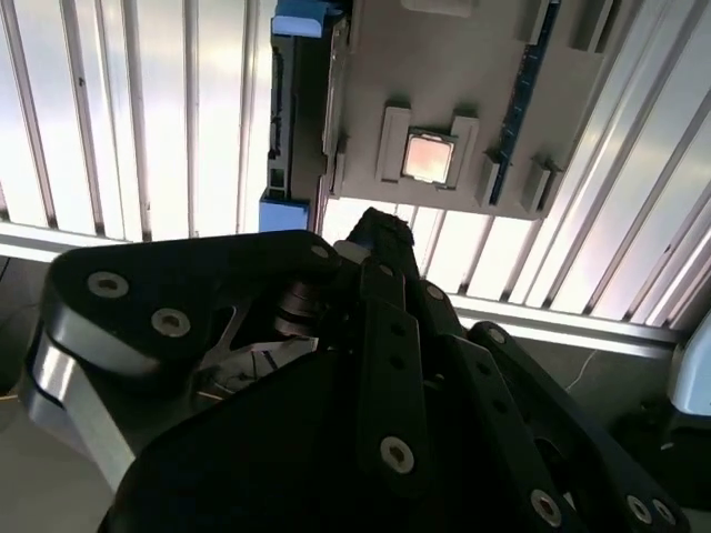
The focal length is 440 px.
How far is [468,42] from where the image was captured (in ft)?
0.92

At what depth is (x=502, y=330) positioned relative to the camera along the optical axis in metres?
0.12

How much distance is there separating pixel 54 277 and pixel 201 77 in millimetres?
279

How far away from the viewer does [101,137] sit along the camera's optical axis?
0.33m

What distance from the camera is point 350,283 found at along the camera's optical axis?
0.12 metres

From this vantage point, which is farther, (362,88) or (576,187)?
(576,187)

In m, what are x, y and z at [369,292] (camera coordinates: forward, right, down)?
(0.107, 0.004, 0.007)

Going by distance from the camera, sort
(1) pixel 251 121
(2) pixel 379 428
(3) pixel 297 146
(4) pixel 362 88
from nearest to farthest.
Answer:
1. (2) pixel 379 428
2. (3) pixel 297 146
3. (4) pixel 362 88
4. (1) pixel 251 121

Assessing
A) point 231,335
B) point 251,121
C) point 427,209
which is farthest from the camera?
point 427,209

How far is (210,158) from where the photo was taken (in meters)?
0.34

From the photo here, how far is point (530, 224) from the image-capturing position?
0.36 meters

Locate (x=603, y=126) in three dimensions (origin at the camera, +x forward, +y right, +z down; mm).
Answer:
(317, 182, -101)

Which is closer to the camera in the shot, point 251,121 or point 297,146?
point 297,146

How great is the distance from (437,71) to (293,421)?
277mm

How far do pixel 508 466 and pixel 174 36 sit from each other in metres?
0.33

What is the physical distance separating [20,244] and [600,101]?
0.48m

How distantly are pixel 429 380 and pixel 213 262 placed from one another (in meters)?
0.05

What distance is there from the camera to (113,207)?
36.5 cm

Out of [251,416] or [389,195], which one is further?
[389,195]

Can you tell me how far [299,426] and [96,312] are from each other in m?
0.04

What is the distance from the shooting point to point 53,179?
1.157 feet

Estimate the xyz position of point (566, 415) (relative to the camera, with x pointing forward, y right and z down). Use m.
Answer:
(0.097, 0.047, 0.034)

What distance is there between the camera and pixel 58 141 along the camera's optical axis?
0.34 metres
